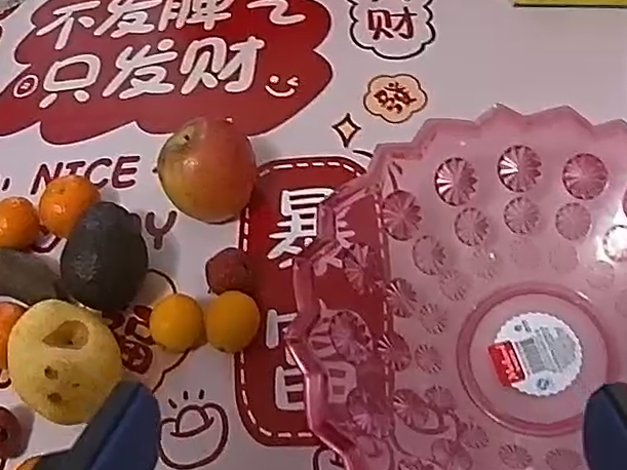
Query: open gripper how much for the apple at pixel (x=206, y=163)? [cm] Leave out the unit.
Result: 6.8
